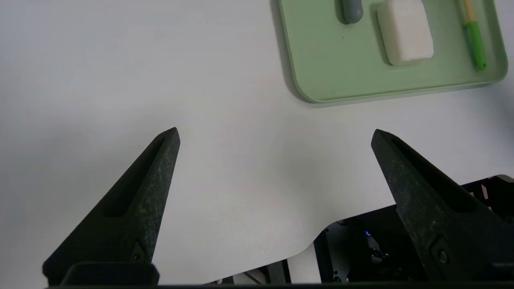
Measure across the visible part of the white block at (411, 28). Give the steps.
Actual span ~ 6.3 cm
Opposite edges: (382, 35), (428, 24)
Span in the image = sqrt((428 - 382)**2 + (35 - 24)**2) = 47 px
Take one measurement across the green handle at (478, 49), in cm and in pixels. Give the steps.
Actual span ~ 7.6 cm
Opposite edges: (470, 22), (484, 69)
Span in the image = sqrt((484 - 470)**2 + (69 - 22)**2) = 49 px
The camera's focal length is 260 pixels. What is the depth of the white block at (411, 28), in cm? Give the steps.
Distance = focal length * actual span / span in the image = 260 * 6.3 / 47 = 34.9 cm
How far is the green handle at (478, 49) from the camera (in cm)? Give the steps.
Distance = focal length * actual span / span in the image = 260 * 7.6 / 49 = 40.3 cm
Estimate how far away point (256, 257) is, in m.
0.278
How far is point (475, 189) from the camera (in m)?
0.515
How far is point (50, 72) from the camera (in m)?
0.243
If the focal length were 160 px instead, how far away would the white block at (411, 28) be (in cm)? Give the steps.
Distance = focal length * actual span / span in the image = 160 * 6.3 / 47 = 21.4 cm
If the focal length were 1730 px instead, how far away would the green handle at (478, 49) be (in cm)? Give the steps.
Distance = focal length * actual span / span in the image = 1730 * 7.6 / 49 = 268.3 cm
